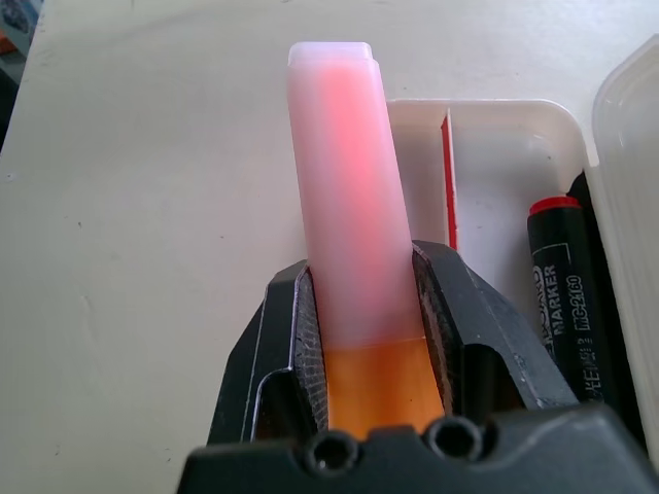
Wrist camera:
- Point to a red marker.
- 561,308
